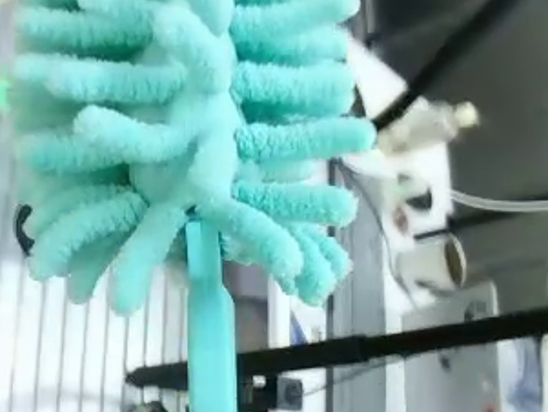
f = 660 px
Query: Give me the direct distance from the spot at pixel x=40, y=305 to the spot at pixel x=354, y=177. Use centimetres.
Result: 54.5 cm
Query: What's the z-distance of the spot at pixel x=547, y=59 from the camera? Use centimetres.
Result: 247.7 cm
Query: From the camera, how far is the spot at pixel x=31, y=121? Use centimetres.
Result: 13.8 cm
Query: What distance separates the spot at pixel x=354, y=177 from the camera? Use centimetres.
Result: 105.1 cm
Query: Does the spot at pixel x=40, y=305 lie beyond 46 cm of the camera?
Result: yep
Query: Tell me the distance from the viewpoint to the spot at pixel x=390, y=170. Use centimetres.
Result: 115.4 cm
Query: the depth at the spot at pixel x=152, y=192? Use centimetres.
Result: 13.7 cm
